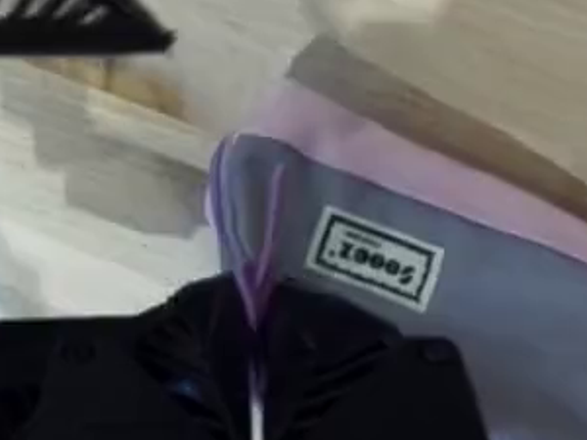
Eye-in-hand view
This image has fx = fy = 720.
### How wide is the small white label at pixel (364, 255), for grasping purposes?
That'd be about 2.0 cm.

